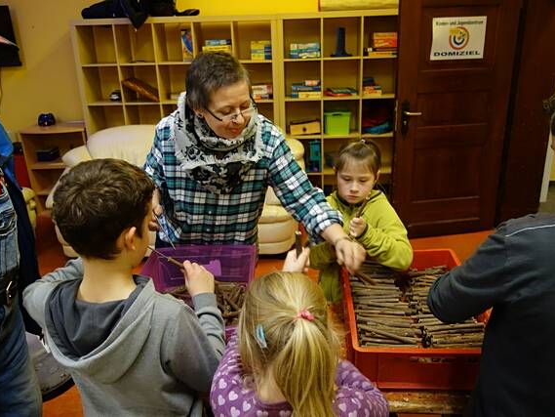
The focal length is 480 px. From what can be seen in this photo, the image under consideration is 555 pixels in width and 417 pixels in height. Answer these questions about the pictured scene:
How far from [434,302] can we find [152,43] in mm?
4649

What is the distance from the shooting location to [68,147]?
5.50 meters

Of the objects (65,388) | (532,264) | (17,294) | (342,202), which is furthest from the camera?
(65,388)

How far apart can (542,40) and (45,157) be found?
16.2 feet

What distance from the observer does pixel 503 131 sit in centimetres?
426

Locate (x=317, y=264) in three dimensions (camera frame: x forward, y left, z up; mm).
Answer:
(1896, -159, -221)

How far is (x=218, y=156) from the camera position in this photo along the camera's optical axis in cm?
174

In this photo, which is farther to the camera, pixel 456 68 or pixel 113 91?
pixel 113 91

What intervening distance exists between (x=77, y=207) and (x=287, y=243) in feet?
10.1

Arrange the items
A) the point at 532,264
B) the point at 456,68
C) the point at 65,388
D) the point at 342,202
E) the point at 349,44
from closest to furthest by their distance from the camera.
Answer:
the point at 532,264, the point at 342,202, the point at 65,388, the point at 456,68, the point at 349,44

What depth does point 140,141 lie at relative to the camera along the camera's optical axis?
454 centimetres

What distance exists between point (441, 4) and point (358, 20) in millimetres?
1278

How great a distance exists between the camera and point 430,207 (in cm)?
443

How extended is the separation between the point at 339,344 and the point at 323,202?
77 centimetres

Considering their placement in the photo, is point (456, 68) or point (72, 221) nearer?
point (72, 221)

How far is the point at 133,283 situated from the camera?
4.03 feet

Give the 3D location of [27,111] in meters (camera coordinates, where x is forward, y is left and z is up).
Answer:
(5.45, 2.85, 1.10)

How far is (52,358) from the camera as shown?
2878 mm

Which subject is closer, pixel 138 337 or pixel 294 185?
pixel 138 337

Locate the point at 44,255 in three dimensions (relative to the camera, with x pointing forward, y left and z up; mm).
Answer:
(4424, 2163, -435)

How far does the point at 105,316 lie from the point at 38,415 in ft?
2.93

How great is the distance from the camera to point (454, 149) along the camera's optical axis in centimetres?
428

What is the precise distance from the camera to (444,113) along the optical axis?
4146 millimetres
